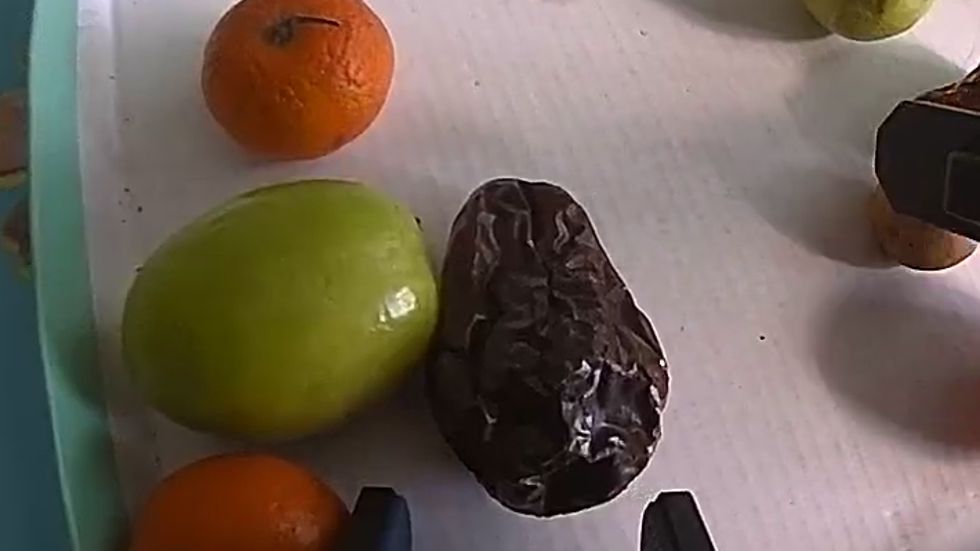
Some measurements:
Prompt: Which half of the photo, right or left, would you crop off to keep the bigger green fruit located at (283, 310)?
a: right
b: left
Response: a

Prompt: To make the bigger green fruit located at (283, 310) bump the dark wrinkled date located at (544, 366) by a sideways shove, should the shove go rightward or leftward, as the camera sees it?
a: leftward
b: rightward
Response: b

